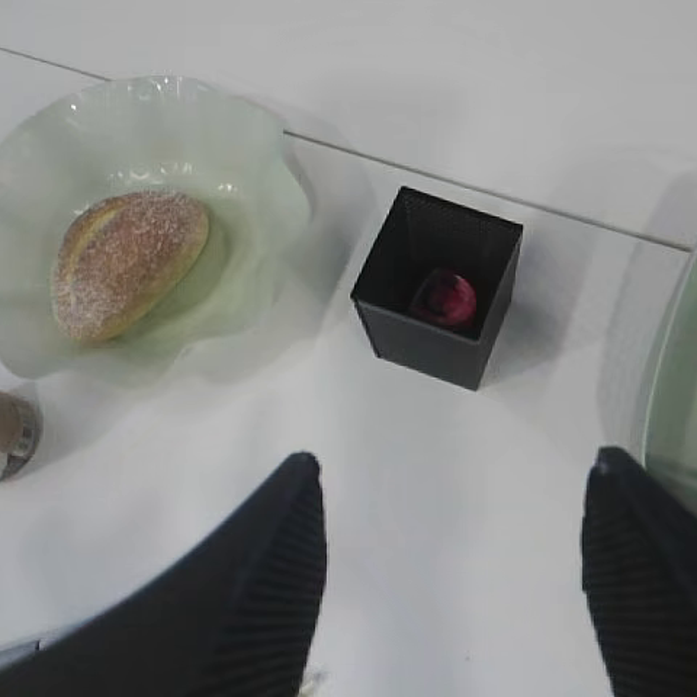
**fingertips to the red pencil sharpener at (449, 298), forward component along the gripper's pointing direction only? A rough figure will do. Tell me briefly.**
The red pencil sharpener at (449, 298) is 13 inches ahead.

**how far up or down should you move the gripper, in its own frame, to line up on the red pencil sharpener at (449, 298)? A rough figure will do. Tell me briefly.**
It's 4 inches down.

